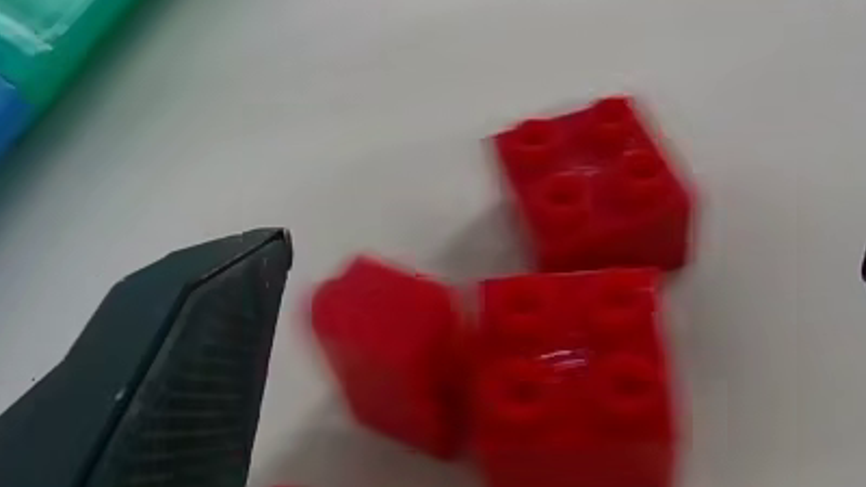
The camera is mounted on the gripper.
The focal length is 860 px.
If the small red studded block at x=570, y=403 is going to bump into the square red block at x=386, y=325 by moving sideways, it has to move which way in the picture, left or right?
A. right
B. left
B.
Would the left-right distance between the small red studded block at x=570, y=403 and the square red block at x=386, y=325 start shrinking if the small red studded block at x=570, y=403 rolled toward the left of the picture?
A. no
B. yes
B.
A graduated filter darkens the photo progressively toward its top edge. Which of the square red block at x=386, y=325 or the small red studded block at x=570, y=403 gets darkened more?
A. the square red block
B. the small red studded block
A.
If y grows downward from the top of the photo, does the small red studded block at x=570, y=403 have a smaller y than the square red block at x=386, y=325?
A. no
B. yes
A.
